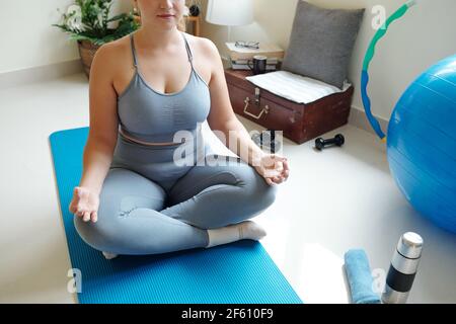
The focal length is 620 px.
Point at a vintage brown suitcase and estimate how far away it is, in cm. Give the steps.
Pixel: (287, 109)
Opposite edges: (230, 95), (346, 123)
Span in the image = √((346 - 230)² + (123 - 95)²) = 119 px
Physical span ≈ 55.5 cm
Depth = focal length · physical span / span in the image = 620 · 55.5 / 119 = 289.2 cm
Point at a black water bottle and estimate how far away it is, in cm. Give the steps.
Pixel: (402, 268)
Opposite edges: (392, 303), (413, 233)
Span in the image = √((413 - 392)² + (303 - 233)²) = 73 px
Physical span ≈ 23.1 cm
Depth = focal length · physical span / span in the image = 620 · 23.1 / 73 = 196.2 cm
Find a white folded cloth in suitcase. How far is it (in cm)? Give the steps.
Pixel: (295, 86)
Opposite edges: (246, 78), (344, 91)
Span in the image = √((344 - 246)² + (91 - 78)²) = 99 px
Physical span ≈ 45.4 cm
Depth = focal length · physical span / span in the image = 620 · 45.4 / 99 = 284.3 cm
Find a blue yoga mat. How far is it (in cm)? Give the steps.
Pixel: (163, 269)
Opposite edges: (60, 207), (301, 302)
Span in the image = √((301 - 60)² + (302 - 207)²) = 259 px
Physical span ≈ 87.9 cm
Depth = focal length · physical span / span in the image = 620 · 87.9 / 259 = 210.4 cm
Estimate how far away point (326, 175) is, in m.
2.602
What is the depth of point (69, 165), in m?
2.531
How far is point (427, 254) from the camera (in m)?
2.209
